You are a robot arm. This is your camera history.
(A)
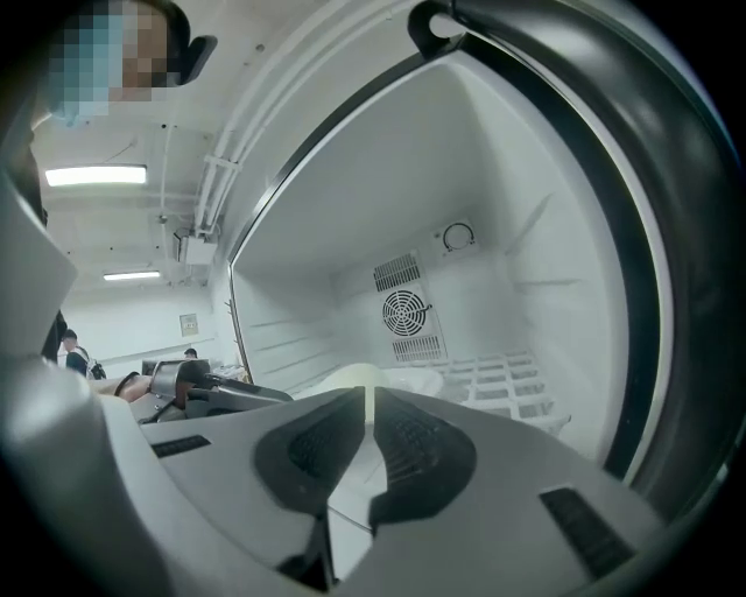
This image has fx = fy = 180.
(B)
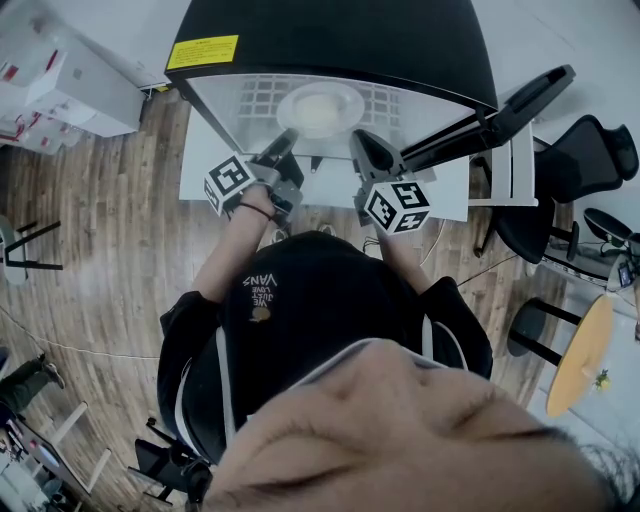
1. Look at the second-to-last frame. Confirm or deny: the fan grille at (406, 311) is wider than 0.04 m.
yes
